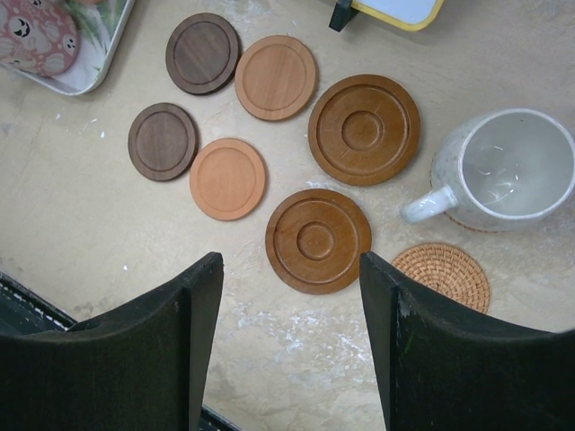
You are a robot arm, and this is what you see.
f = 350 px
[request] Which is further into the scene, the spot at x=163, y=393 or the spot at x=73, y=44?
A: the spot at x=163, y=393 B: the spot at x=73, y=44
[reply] B
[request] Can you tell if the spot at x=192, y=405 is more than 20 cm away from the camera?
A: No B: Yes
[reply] A
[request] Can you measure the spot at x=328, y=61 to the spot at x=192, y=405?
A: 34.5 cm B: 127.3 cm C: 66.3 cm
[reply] A
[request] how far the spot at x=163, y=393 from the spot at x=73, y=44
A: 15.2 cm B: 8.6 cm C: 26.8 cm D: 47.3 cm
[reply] D
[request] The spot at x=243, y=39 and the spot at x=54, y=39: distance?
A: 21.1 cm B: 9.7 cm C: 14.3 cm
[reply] A
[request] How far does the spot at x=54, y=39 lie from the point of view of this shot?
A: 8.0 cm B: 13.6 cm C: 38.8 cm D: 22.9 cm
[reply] C
